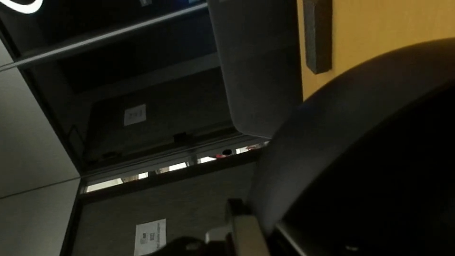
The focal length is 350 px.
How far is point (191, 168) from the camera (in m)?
2.780
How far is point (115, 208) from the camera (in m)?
2.705
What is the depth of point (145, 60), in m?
3.546
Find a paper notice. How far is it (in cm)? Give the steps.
Pixel: (150, 237)
Opposite edges: (135, 241), (166, 234)
Size in the image = √((166 - 135)² + (241 - 234)²) = 32 px
True size ≈ 22.0 cm
Distance = focal length · true size / size in the image = 350 · 22.0 / 32 = 240.6 cm
